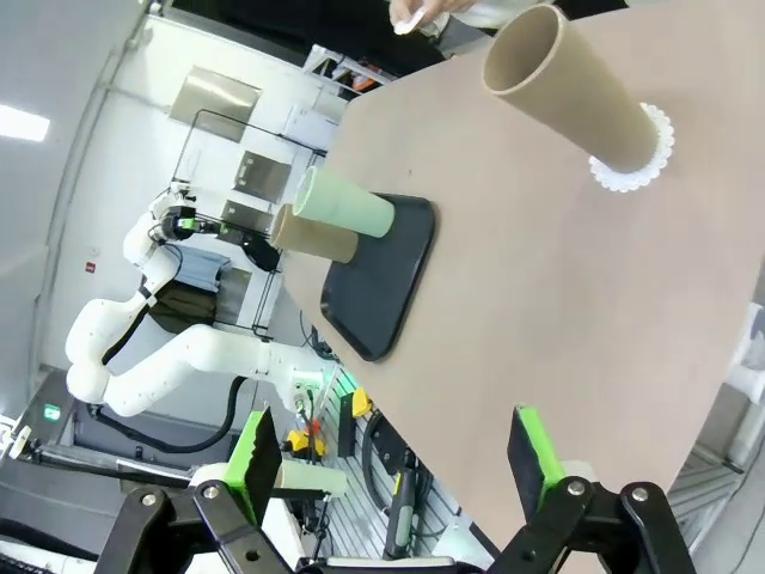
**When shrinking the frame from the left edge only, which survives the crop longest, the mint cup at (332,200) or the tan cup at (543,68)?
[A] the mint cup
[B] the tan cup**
[B]

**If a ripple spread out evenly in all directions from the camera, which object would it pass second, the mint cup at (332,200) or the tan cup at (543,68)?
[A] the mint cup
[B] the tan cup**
[A]

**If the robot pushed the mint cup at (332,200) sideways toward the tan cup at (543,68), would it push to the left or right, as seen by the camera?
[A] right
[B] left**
[A]

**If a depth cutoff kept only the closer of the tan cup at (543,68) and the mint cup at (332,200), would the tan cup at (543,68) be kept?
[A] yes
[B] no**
[A]

